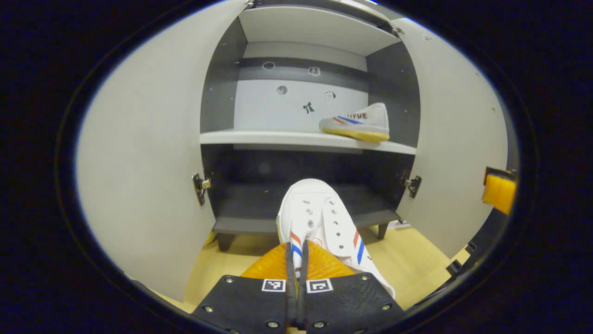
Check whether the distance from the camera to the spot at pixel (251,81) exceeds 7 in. Yep.
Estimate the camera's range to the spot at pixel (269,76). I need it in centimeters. 40.7
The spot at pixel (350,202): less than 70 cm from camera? Yep.
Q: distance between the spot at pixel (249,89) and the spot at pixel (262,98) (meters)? 0.061
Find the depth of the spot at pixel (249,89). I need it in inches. 16.2
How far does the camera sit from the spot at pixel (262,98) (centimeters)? 44.1
